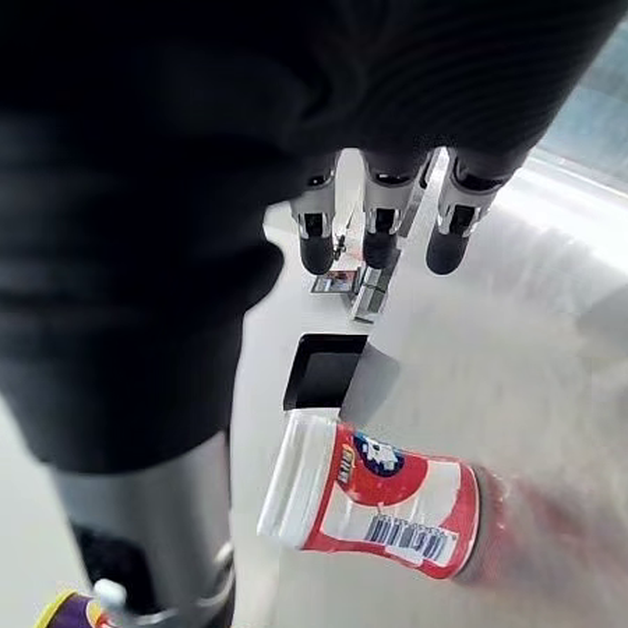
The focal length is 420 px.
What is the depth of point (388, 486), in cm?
21.0
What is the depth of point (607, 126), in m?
0.23
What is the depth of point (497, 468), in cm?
23.9
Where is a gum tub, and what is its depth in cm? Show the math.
Pixel: (378, 504)
Endpoints: (361, 552), (393, 445)
Apparent size = sqrt((393 - 361)**2 + (552 - 445)**2) = 112 px
Actual size ~ 5.5 cm
Depth = focal length * actual size / apparent size = 420 * 5.5 / 112 = 20.6 cm
